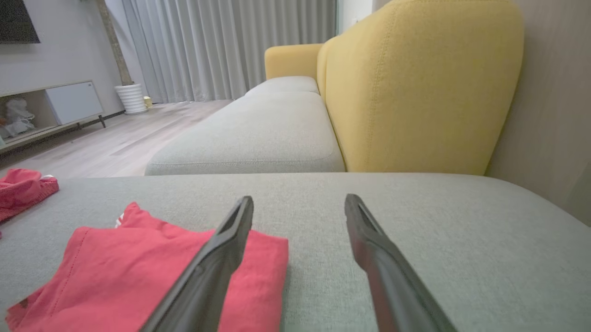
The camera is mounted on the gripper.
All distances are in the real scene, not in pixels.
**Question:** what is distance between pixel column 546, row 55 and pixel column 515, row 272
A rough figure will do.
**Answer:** 43 centimetres

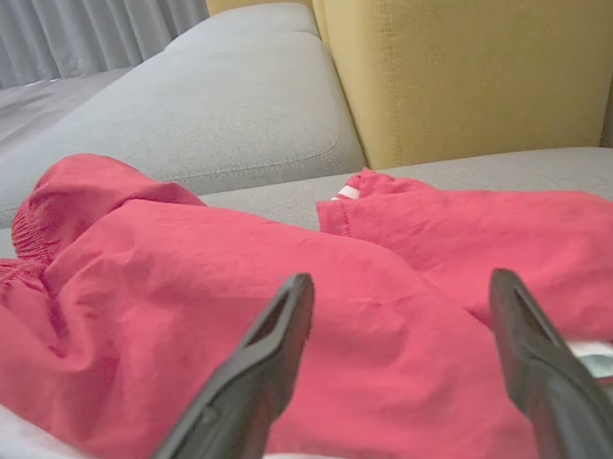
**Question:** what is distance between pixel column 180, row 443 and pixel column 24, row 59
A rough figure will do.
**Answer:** 434 centimetres

